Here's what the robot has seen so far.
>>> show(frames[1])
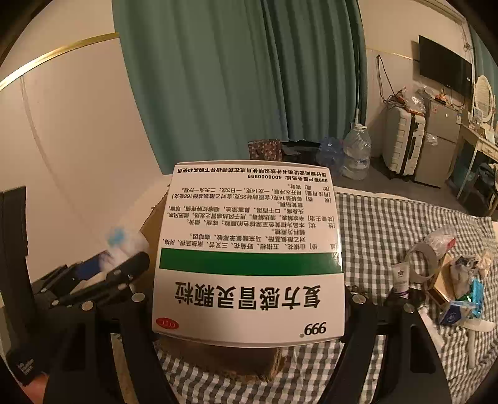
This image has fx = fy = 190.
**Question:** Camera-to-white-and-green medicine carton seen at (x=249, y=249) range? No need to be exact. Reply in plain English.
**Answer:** Close to 7 cm.

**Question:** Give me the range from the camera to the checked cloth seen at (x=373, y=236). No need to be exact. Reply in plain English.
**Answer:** About 34 cm from the camera.

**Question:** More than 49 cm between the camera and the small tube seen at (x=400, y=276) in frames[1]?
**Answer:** No.

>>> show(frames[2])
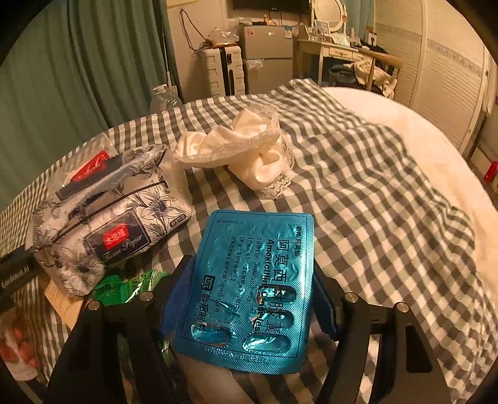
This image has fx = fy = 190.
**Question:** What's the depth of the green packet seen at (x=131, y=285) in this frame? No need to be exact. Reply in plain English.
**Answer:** Estimated at 9 cm.

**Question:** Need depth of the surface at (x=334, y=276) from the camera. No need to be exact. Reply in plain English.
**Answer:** The camera is 11 cm from the surface at (x=334, y=276).

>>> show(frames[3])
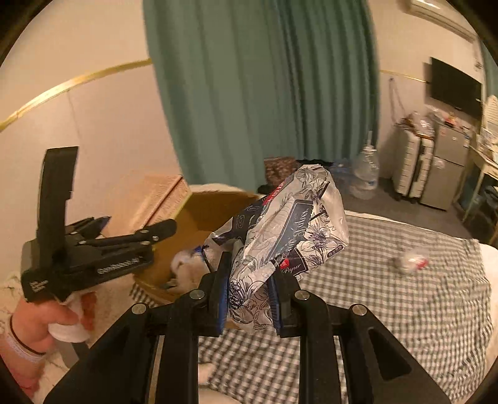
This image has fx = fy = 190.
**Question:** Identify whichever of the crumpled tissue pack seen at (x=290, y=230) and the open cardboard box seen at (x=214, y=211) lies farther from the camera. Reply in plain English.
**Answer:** The open cardboard box is more distant.

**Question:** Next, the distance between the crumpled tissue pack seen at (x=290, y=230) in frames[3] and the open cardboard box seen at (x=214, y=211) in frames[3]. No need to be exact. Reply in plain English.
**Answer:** ~39 cm

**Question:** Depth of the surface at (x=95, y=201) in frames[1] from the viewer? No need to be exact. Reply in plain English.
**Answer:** The depth is 40 cm.

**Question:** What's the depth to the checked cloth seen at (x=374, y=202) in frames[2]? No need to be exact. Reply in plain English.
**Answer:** Somewhere near 14 cm.

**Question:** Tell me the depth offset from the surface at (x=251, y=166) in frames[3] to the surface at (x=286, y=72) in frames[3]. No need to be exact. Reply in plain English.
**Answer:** Approximately 23 cm.

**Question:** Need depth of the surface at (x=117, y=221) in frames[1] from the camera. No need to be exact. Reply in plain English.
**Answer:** Approximately 48 cm.

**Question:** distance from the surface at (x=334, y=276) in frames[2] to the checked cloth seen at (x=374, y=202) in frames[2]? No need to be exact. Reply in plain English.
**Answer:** Estimated: 8 cm.

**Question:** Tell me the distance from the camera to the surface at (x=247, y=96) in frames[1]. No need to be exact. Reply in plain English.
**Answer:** Close to 125 cm.

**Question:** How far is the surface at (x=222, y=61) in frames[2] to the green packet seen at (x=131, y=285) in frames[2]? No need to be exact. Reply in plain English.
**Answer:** That's roughly 144 cm.

